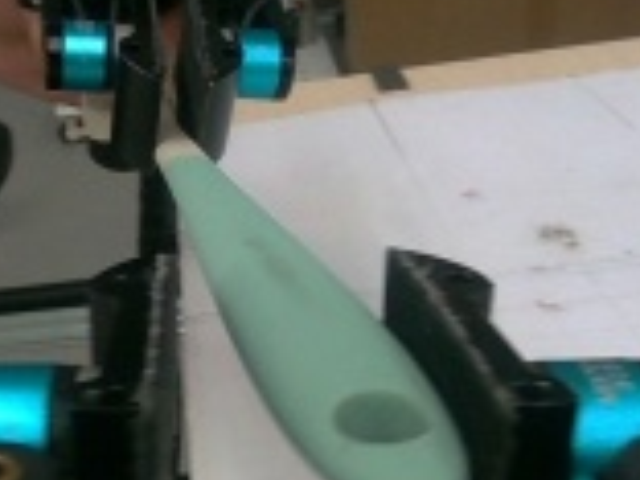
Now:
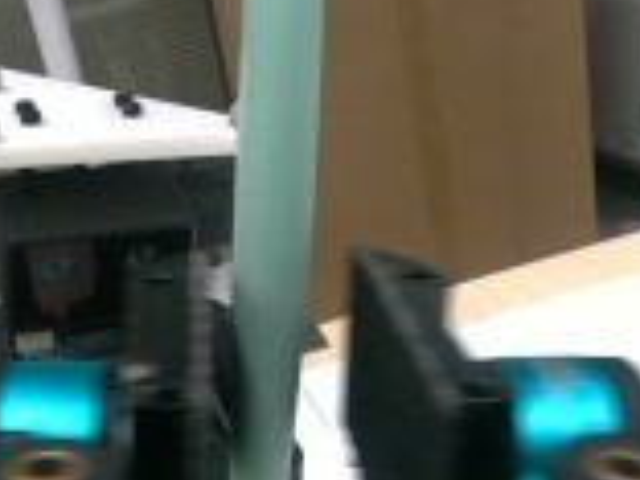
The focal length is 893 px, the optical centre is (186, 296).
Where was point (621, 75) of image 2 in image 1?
out of view
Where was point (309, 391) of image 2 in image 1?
[385, 119]
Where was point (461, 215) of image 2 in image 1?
[561, 31]
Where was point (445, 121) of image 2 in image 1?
out of view
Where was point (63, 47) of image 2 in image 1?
out of view
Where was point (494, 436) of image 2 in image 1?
on the gripper
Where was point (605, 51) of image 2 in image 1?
out of view
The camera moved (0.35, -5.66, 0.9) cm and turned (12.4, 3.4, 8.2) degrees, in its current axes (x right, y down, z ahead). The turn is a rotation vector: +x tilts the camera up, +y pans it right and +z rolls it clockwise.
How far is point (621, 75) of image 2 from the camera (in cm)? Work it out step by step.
In image 1: out of view, so can't triangulate
Estimated depth ≈ 222.8 cm
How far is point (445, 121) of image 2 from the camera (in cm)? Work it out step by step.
In image 1: out of view, so can't triangulate
Estimated depth ≈ 192.5 cm
